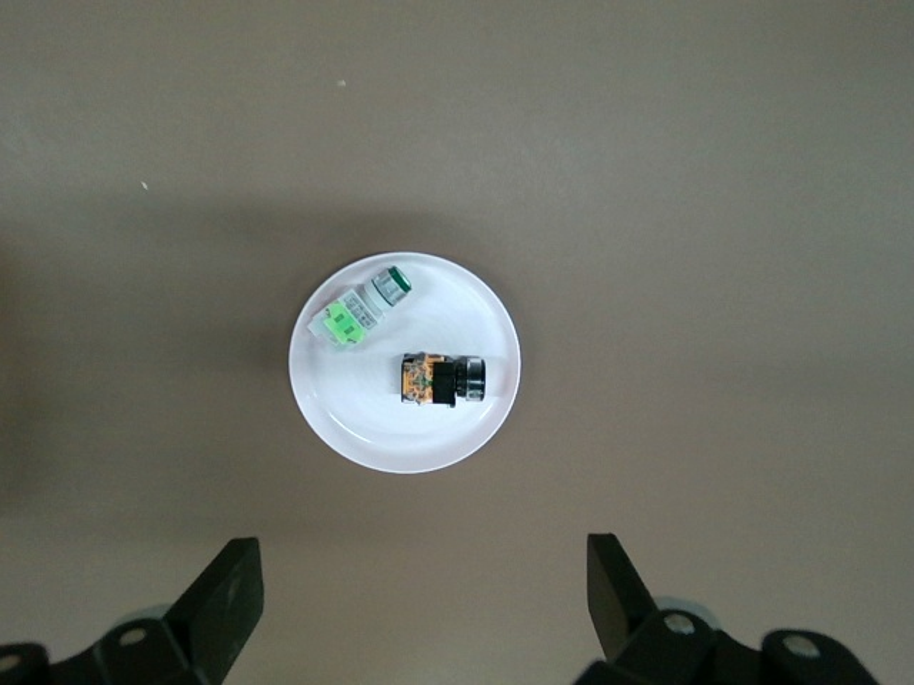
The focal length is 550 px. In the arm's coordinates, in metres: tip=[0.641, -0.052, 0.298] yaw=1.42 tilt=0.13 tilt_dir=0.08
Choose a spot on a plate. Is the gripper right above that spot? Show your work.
Plate: pixel (452, 314)
Where the gripper would land: (432, 332)
Offset right in the picture ≈ 0.016 m
Offset up in the picture ≈ 0.015 m
Picture right, in the arm's axes = (cos(yaw), sin(yaw)) = (cos(1.42), sin(1.42)) = (0.150, 0.989)
Picture up, in the arm's axes = (-sin(yaw), cos(yaw)) = (-0.989, 0.150)
Move = offset right × picture right + offset up × picture up = 0.016 × (0.150, 0.989) + 0.015 × (-0.989, 0.150) = (-0.012, 0.018) m
New position = tip + move = (0.641, -0.052) + (-0.012, 0.018) = (0.629, -0.034) m
Length of the move = √((-0.012)² + 0.018²) = 0.022 m
Lined up (within 0.02 m)? 0.022 ≥ 0.02, so no
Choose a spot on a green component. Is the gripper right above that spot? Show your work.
Green component: pixel (340, 321)
Where the gripper would land: (432, 332)
Offset right in the picture ≈ -0.068 m
Offset up in the picture ≈ 0.017 m
Picture right, in the arm's axes = (cos(yaw), sin(yaw)) = (cos(1.42), sin(1.42)) = (0.150, 0.989)
Picture up, in the arm's axes = (-sin(yaw), cos(yaw)) = (-0.989, 0.150)
Move = offset right × picture right + offset up × picture up = -0.068 × (0.150, 0.989) + 0.017 × (-0.989, 0.150) = (-0.027, -0.065) m
New position = tip + move = (0.641, -0.052) + (-0.027, -0.065) = (0.614, -0.117) m
Length of the move = √((-0.027)² + (-0.065)²) = 0.070 m
Lined up (within 0.02 m)? 0.070 ≥ 0.02, so no
